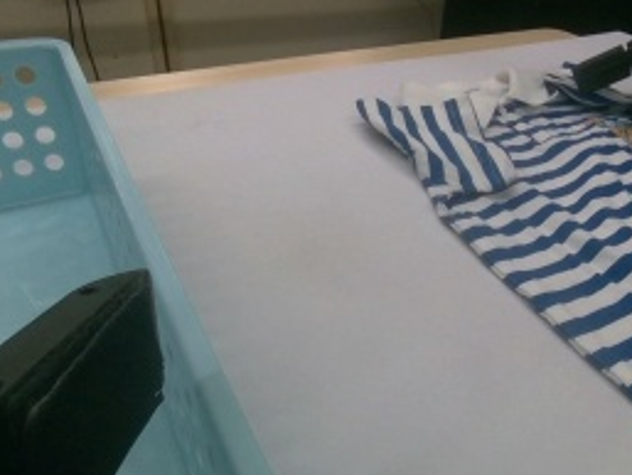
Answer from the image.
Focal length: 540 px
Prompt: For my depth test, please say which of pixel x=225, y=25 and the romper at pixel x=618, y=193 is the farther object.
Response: Pixel x=225, y=25 sits farther back.

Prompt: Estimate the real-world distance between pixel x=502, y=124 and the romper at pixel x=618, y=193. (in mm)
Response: roughly 110 mm

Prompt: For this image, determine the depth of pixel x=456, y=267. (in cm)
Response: About 27.1 cm.

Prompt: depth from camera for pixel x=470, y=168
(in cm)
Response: 33.2 cm.

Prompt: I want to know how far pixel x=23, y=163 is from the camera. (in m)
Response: About 0.292 m from the camera.

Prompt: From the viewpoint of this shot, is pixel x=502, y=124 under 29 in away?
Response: yes

